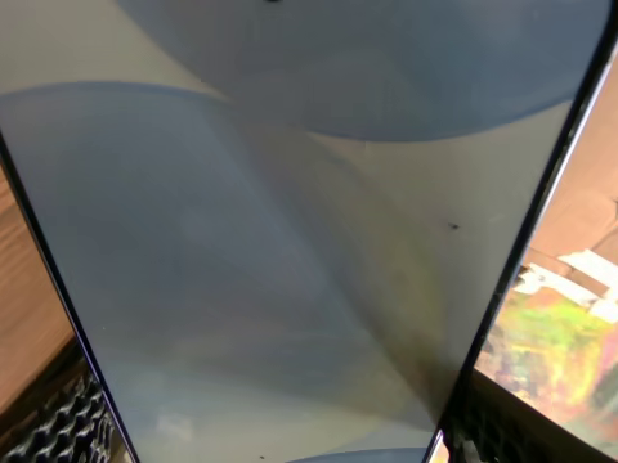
What's the camera's distance to the point at (84, 107) (cm)?
In this image, the depth of the point at (84, 107) is roughly 5.8 centimeters.
What's the camera's distance to the point at (70, 217) (cm)?
In this image, the depth of the point at (70, 217) is roughly 6.8 centimeters.
What's the camera's distance to the point at (617, 432) (cm)?
In this image, the depth of the point at (617, 432) is roughly 125.5 centimeters.
What's the camera's distance to the point at (128, 144) (cm)?
In this image, the depth of the point at (128, 144) is roughly 6.2 centimeters.
What's the camera's distance to the point at (462, 386) (cm)?
In this image, the depth of the point at (462, 386) is roughly 8.4 centimeters.
What's the camera's distance to the point at (376, 192) (cm)?
In this image, the depth of the point at (376, 192) is roughly 6.7 centimeters.
In this picture, how far from the camera is the point at (533, 378) (cm)?
The z-distance from the camera to the point at (533, 378) is 120.7 centimeters.
